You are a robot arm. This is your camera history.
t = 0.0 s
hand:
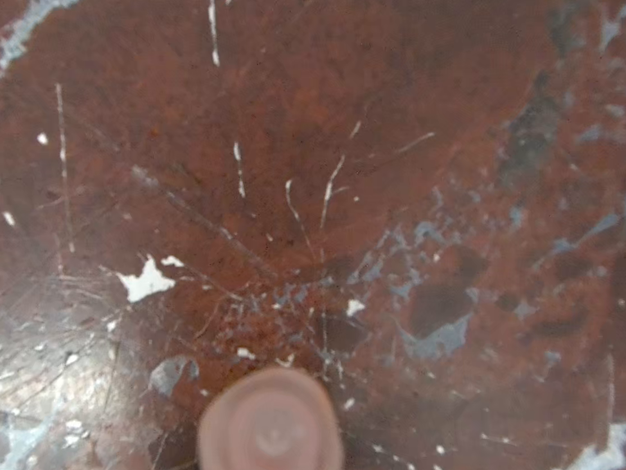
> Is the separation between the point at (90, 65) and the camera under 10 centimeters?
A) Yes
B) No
A)
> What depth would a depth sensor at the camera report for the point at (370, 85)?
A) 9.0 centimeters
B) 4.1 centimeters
A)
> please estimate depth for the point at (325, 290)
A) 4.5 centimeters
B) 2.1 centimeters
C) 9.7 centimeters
C)
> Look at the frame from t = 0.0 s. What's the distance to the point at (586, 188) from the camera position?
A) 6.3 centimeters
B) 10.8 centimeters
B)
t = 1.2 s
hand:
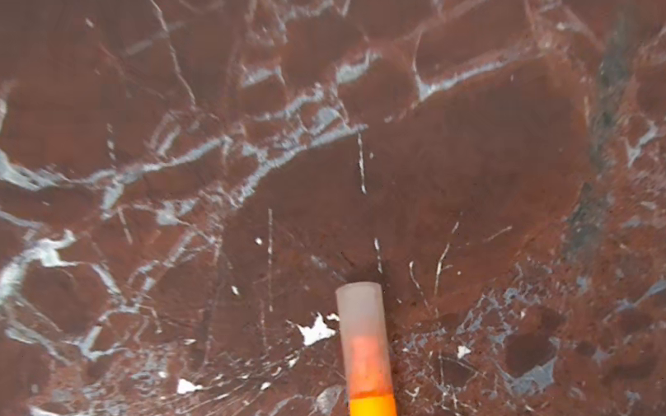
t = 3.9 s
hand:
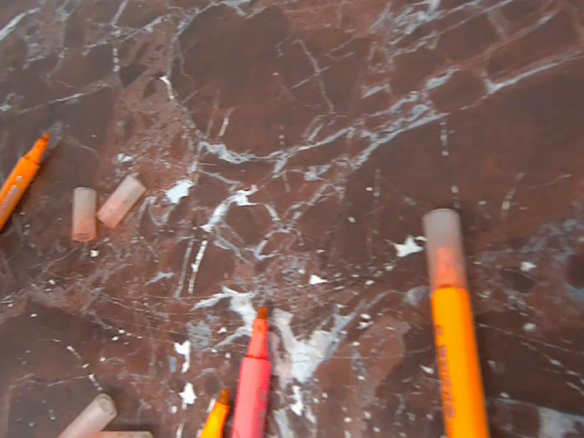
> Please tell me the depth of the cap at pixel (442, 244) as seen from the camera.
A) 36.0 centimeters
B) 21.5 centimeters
B)
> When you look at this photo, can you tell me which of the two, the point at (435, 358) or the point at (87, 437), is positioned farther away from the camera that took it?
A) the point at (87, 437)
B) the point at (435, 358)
A)
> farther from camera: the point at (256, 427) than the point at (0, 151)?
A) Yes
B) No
B)
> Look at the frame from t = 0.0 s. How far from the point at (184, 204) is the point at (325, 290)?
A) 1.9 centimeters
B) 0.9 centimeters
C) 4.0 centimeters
C)
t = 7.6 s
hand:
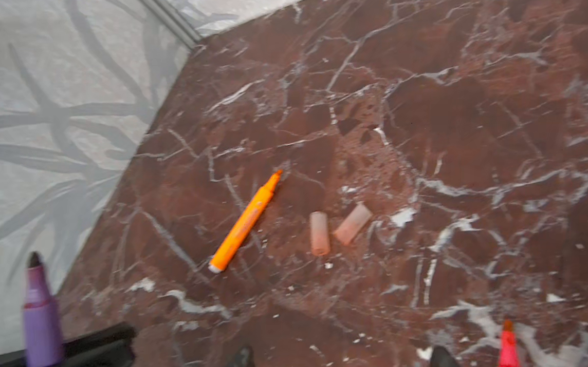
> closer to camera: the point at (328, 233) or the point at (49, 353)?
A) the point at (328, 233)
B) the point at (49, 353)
B)
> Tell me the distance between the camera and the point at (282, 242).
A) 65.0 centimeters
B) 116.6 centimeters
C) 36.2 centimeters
C)
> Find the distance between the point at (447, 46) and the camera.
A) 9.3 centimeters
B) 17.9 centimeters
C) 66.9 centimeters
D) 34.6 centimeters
D)
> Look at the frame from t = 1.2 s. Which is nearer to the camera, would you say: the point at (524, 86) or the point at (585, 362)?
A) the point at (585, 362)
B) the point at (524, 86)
A)
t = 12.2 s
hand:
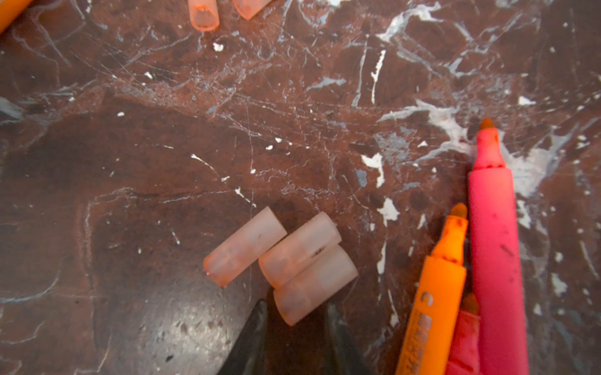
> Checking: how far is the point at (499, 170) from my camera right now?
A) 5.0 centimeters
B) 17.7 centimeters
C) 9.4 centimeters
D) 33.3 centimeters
C)
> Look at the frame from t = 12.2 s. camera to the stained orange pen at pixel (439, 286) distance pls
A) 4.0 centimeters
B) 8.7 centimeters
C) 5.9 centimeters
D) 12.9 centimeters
B)
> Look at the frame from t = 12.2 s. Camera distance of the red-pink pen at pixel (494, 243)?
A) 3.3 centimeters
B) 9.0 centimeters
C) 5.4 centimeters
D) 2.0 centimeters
B)
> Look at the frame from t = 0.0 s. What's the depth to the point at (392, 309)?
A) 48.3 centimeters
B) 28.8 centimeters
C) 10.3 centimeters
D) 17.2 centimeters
C)
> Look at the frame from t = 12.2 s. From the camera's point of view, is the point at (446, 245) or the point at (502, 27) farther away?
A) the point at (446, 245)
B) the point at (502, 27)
B)
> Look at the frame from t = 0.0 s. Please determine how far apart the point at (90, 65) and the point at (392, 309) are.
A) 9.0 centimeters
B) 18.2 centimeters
A)
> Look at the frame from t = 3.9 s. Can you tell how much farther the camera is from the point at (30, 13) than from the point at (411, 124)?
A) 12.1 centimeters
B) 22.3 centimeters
B)
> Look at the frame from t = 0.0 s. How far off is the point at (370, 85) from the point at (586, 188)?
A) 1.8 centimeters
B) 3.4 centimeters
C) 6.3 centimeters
C)
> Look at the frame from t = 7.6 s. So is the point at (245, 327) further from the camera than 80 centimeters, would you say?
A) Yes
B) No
B)
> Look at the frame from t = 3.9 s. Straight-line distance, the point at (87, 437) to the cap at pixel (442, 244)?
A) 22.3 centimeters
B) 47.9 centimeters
A)
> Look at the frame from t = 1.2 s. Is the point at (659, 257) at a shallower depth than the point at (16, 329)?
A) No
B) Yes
B)
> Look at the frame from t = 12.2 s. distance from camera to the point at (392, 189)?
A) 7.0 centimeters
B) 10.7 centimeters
B)
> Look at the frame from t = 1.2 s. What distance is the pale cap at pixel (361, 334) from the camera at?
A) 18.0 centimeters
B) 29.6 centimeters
A)
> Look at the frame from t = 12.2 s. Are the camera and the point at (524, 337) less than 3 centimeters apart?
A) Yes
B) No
B)
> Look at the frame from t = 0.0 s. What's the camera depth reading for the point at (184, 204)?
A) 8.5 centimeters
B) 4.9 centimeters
A)
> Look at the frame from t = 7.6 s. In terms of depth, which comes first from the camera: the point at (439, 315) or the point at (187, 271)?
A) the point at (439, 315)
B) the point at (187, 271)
A)
